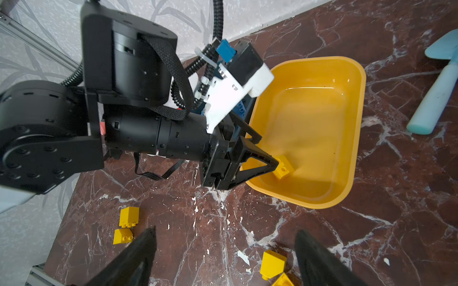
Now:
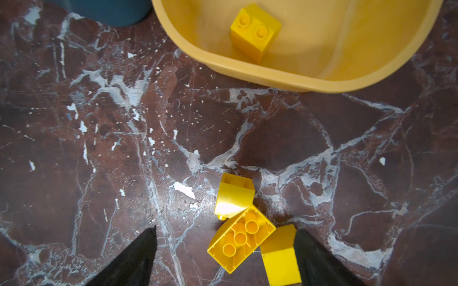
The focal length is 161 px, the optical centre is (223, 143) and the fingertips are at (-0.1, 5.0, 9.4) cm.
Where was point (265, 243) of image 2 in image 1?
out of view
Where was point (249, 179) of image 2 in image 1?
[284, 257]
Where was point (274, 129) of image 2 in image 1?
[300, 224]
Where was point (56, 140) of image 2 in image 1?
[183, 214]
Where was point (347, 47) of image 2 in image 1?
[335, 181]
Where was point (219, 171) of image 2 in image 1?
[265, 247]
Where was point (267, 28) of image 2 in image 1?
[286, 167]
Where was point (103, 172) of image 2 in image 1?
[200, 236]
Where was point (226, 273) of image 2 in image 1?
out of view
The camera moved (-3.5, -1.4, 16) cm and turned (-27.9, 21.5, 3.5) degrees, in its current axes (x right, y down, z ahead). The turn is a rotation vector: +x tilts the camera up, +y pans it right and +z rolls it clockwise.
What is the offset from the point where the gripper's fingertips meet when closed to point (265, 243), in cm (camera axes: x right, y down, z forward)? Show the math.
In image 1: out of view, so can't triangulate
Depth by eye ≈ 15.5 cm
Right of the camera ≈ 4.1 cm
Down from the camera ≈ 8.9 cm
From the fingertips = (right, down, depth) − fingertips = (4.1, 8.9, 15.5) − (-0.1, 5.0, 9.4) = (4.2, 3.9, 6.1) cm
Between the fingers? no
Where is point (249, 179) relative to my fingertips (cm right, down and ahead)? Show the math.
In image 1: (284, 257)
Lens distortion: small
Without the rotation = (284, 257) rotated by (27.9, -21.5, -3.5) degrees = (218, 159)
Parallax in x = 218 − 249 = -31 px
Pixels from centre = 218 − 223 = -5 px
Depth = (focal length × move right − pixels from centre × move ahead) ÷ parallax = (161 × (-3.5) − (-5) × 16) ÷ (-31) = (-563.5 − (-80)) ÷ (-31) = -483.5 ÷ (-31) = 15.6 cm
Right of the camera ≈ 2.5 cm
Down from the camera ≈ 3.2 cm
From the fingertips = (right, down, depth) − fingertips = (2.5, 3.2, 15.6) − (-0.1, 5.0, 9.4) = (2.6, -1.8, 6.2) cm
Between the fingers? no
